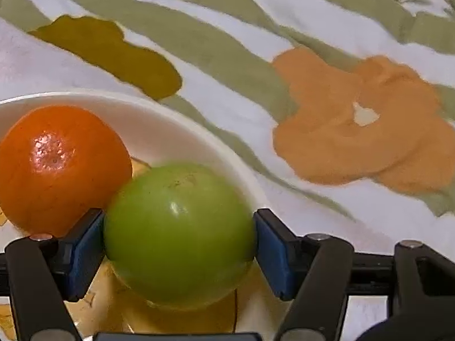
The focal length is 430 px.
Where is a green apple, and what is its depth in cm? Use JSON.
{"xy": [177, 227], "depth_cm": 11.7}
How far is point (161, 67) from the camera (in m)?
0.55
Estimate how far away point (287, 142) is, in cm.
48.0
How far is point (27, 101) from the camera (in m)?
0.21
